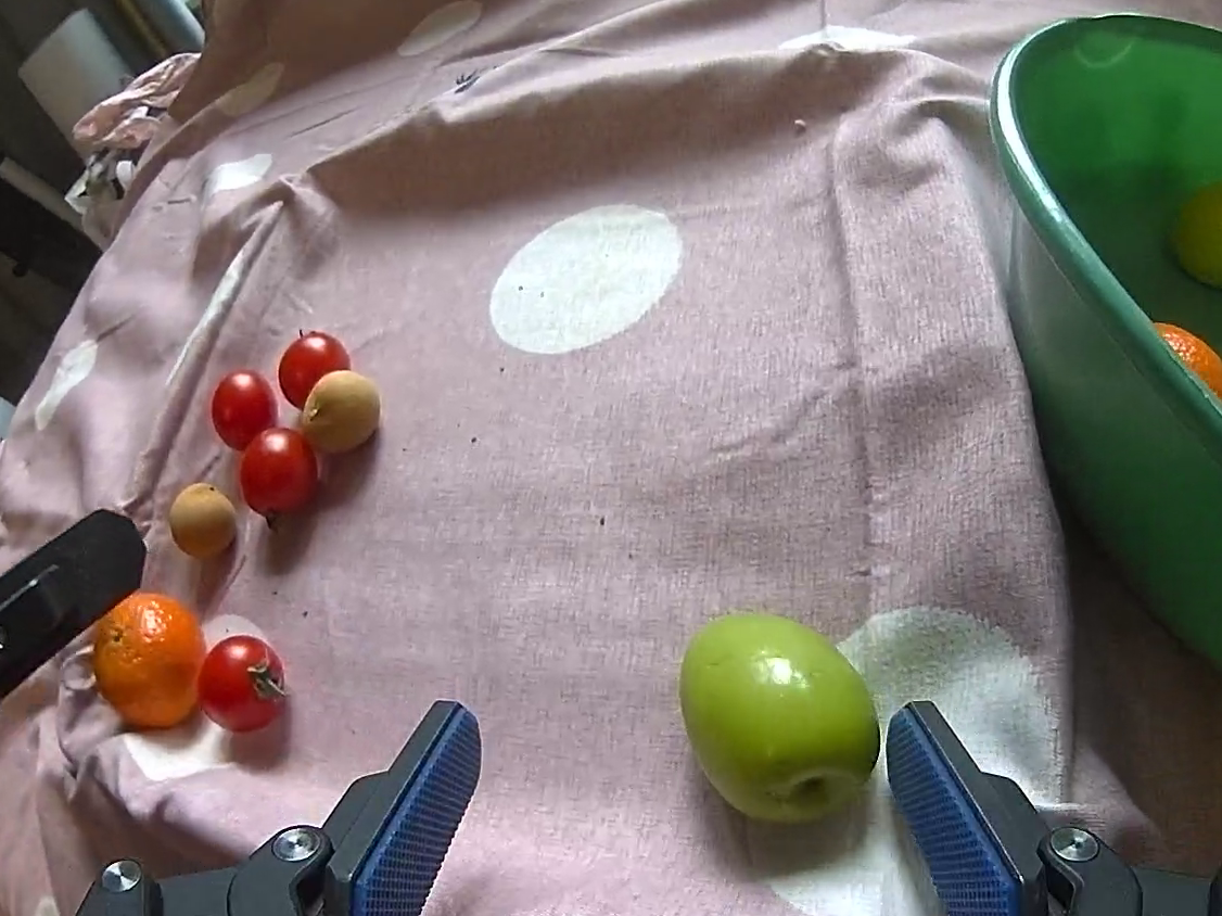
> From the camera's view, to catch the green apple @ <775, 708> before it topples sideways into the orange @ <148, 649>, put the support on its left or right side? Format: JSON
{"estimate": "left"}
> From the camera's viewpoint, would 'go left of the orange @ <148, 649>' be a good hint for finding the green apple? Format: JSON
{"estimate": "no"}
